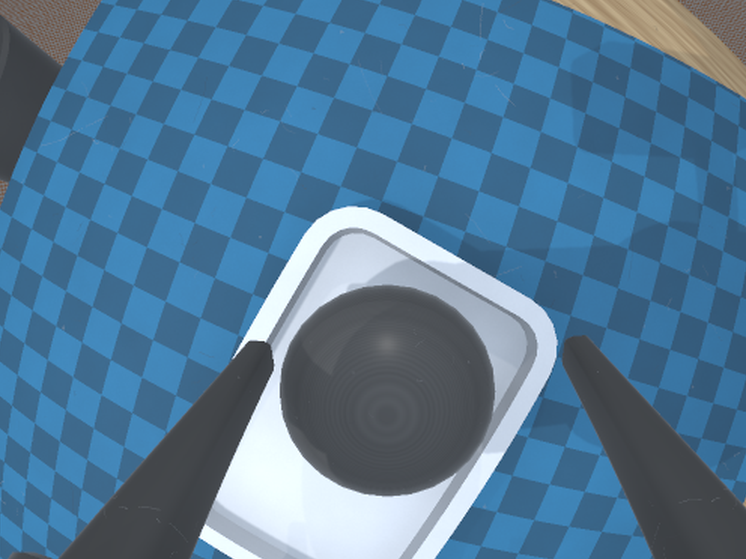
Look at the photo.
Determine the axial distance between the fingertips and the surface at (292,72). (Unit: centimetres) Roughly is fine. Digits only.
10
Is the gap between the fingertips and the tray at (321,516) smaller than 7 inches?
yes
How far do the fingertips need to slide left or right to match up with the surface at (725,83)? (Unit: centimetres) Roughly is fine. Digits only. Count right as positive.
17
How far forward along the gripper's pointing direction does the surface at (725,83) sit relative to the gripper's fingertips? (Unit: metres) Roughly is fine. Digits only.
0.11
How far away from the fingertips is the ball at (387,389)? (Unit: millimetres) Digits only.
16
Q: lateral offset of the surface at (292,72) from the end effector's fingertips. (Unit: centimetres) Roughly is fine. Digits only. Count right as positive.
-5
